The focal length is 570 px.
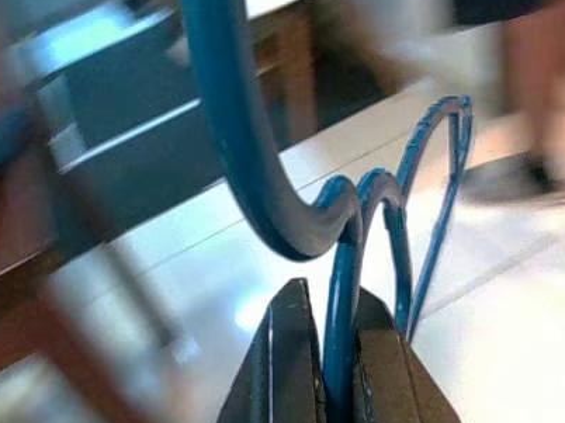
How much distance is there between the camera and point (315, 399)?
0.237ft

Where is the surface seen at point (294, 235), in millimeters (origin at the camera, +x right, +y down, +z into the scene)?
(1, 3, 64)

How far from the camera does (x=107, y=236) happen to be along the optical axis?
1.01 meters

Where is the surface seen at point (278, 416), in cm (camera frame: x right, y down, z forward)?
(0.0, 2.6, 7.0)

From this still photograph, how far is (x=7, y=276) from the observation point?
344mm

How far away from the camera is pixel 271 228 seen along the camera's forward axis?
6.2 centimetres

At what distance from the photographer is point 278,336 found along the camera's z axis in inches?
3.23

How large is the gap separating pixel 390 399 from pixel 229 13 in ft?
0.17

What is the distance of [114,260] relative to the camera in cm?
103.7

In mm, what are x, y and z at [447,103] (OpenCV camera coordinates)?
(50, -33, 170)

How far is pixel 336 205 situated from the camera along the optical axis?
75 millimetres

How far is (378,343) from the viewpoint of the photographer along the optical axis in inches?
3.26

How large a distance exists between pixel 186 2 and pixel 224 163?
0.02 metres

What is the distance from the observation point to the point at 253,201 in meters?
0.06
